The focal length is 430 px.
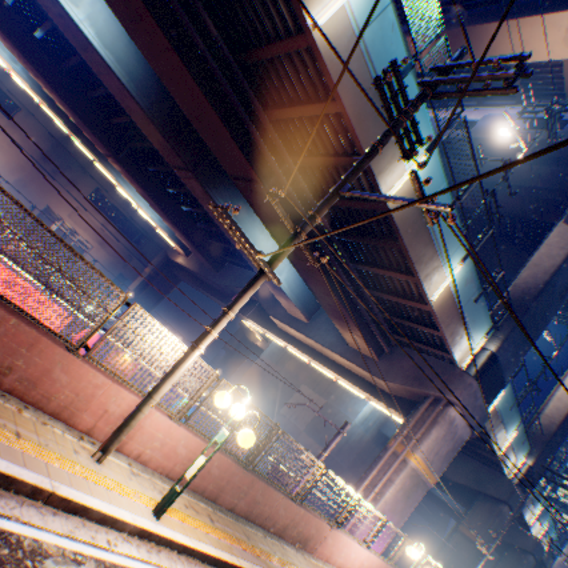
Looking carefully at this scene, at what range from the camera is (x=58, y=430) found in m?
6.27

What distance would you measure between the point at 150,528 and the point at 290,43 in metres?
10.8

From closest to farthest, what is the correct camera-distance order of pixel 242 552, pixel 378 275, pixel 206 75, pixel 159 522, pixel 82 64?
pixel 159 522
pixel 242 552
pixel 206 75
pixel 378 275
pixel 82 64

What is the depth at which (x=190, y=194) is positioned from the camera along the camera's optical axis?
28346 millimetres

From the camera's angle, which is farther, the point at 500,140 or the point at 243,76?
the point at 500,140

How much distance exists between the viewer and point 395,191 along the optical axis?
13150mm

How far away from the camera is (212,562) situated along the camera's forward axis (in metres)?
6.73

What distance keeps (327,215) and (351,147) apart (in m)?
3.90

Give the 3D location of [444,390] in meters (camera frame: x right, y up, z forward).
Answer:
(6.93, -4.68, 18.72)

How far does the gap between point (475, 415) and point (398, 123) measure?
53.0 feet

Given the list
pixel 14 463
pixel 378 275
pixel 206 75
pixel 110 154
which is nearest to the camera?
pixel 14 463

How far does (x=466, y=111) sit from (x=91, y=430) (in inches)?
1281

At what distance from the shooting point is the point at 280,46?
11057 millimetres

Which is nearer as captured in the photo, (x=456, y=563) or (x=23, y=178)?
(x=456, y=563)

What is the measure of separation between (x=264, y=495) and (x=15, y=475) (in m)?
6.96

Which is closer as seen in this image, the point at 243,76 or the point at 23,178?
the point at 243,76

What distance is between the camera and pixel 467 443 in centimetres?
2784

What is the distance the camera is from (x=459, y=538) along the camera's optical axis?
27.1 m

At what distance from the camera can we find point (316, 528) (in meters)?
11.9

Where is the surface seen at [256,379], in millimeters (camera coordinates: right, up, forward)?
(-2614, -8873, 38587)

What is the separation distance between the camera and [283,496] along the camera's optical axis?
10.6m

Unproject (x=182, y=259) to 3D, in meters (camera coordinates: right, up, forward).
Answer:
(-9.34, 2.11, 38.37)

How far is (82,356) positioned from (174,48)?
8906mm
